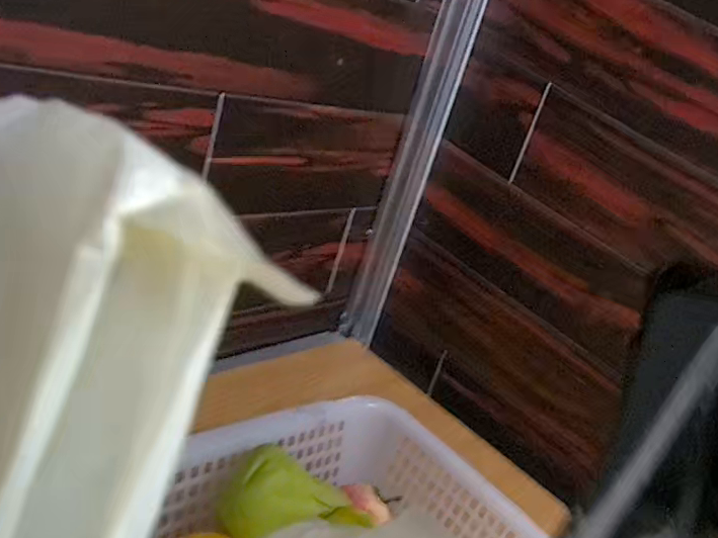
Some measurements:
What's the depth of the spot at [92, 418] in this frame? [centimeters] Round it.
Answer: Estimated at 7 centimeters.
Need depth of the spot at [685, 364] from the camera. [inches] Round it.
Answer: I'd say 5 inches.
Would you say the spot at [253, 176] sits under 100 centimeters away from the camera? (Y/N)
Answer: Y
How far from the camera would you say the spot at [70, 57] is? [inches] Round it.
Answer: Its depth is about 22 inches.
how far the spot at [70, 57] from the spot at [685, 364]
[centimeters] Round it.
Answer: Around 51 centimeters.
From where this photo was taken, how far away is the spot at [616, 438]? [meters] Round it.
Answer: About 0.13 meters from the camera.
